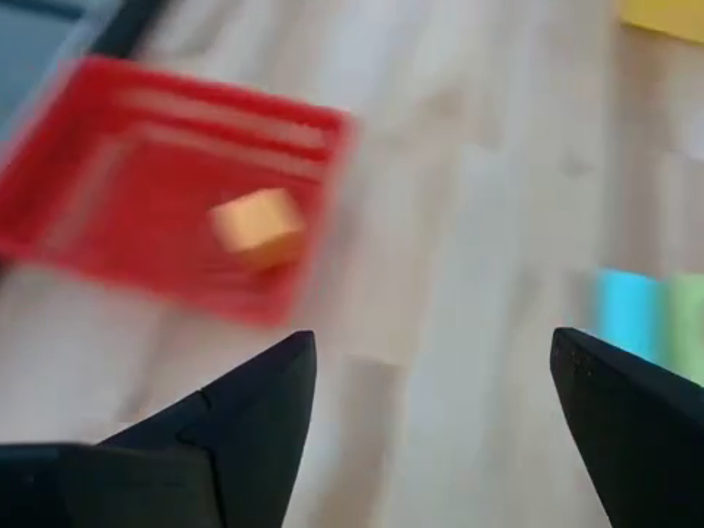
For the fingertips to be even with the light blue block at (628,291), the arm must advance 134 mm.
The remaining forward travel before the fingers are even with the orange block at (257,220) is 137 mm.
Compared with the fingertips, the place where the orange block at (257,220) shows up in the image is higher.
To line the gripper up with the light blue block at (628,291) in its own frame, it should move 115 mm to the right and 40 mm down.
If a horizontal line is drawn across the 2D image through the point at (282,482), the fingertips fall above it.
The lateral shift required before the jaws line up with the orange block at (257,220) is 78 mm to the left.
